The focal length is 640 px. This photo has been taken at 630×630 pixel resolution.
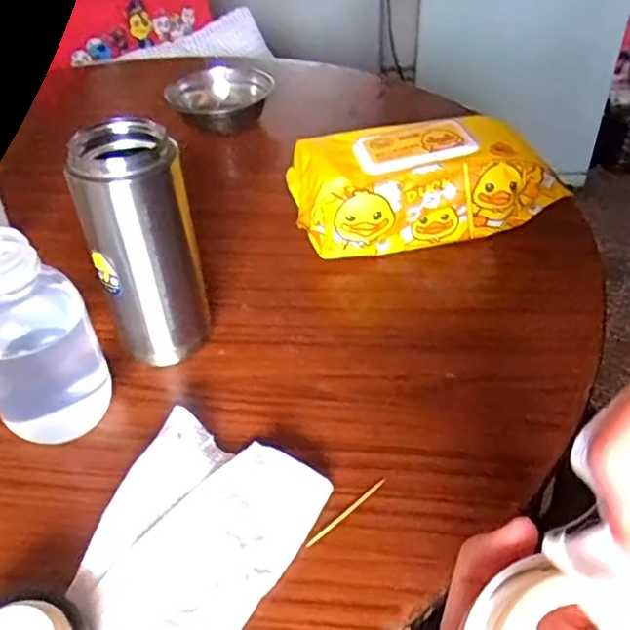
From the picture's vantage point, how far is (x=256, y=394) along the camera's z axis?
0.424 metres

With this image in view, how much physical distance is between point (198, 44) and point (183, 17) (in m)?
0.138

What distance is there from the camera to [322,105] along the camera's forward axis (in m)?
0.796

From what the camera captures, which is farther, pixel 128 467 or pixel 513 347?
pixel 513 347

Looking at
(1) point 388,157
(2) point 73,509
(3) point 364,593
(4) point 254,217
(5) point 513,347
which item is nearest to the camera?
(3) point 364,593

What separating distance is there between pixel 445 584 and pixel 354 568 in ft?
0.152

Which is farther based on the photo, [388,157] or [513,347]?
[388,157]

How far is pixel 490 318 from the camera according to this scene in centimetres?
47.0

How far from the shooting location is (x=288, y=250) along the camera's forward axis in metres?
0.545

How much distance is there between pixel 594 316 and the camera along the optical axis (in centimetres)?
46.3

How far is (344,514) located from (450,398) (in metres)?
0.110

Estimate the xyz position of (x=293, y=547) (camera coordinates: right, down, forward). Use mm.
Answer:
(-11, 121, 331)

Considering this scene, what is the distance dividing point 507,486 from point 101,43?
0.946 meters

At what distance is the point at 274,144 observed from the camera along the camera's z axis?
28.20 inches

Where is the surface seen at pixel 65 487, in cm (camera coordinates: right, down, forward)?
(-14.6, 10.1, 37.4)

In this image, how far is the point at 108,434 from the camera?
1.327 ft

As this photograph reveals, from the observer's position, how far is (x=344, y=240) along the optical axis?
51.1 centimetres

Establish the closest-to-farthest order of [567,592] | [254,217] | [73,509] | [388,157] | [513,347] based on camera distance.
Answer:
[567,592] < [73,509] < [513,347] < [388,157] < [254,217]

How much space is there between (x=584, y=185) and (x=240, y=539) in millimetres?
1921

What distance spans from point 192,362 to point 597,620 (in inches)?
12.87

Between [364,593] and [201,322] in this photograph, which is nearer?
[364,593]

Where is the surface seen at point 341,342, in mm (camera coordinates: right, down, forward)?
(19, 20, 458)

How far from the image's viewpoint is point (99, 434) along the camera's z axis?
40.5 cm
